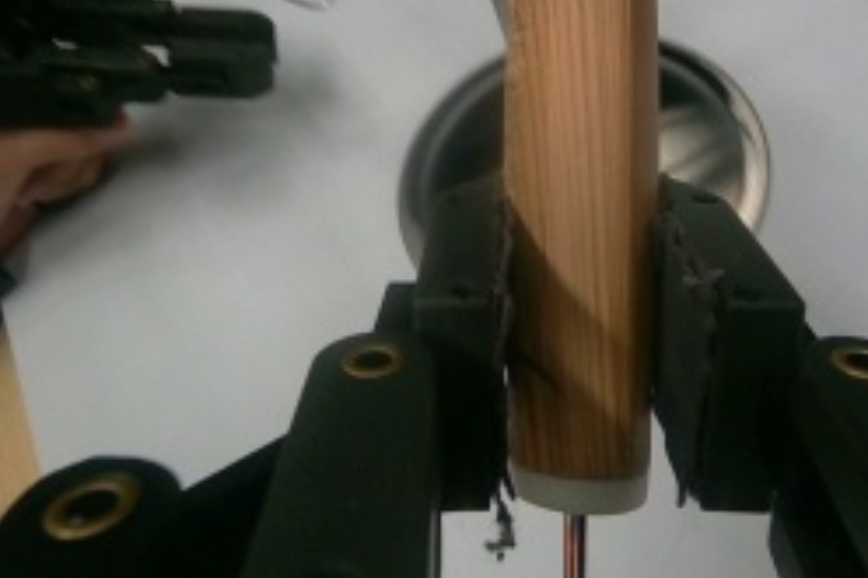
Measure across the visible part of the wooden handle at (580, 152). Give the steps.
Physical span: about 1.9 cm
Opposite edges: (505, 152), (656, 152)
Apparent span = 656 - 505 = 151 px
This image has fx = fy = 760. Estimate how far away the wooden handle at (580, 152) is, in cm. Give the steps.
Depth = focal length * physical span / apparent span = 760 * 1.9 / 151 = 9.6 cm
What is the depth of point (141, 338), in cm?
31.9
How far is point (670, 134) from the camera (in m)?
0.298
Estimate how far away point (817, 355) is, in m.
0.073
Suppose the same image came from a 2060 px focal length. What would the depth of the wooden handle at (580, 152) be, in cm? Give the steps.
Depth = focal length * physical span / apparent span = 2060 * 1.9 / 151 = 25.9 cm
